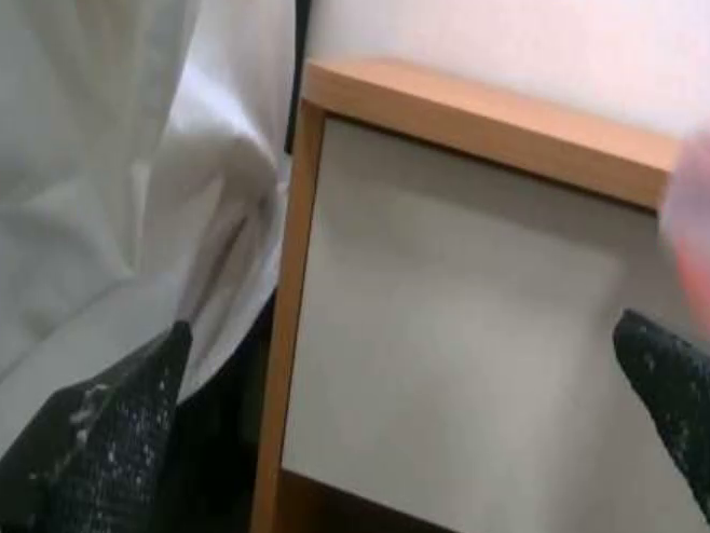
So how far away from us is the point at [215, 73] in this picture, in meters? 0.316
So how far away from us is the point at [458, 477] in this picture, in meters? 0.283
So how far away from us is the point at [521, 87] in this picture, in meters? 0.530
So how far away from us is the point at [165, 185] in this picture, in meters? 0.262
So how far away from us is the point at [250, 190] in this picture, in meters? 0.388
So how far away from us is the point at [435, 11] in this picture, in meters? 0.534
